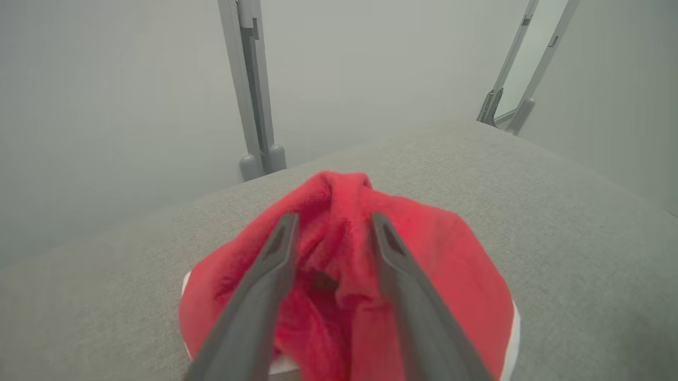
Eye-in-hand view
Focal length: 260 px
point (x=474, y=112) observed depth (m)	1.07
point (x=340, y=102) observed depth (m)	0.66
point (x=535, y=306) observed depth (m)	0.23
point (x=567, y=73) observed depth (m)	0.81
point (x=492, y=229) observed depth (m)	0.31
point (x=389, y=46) observed depth (m)	0.64
depth of point (x=154, y=167) (m)	0.47
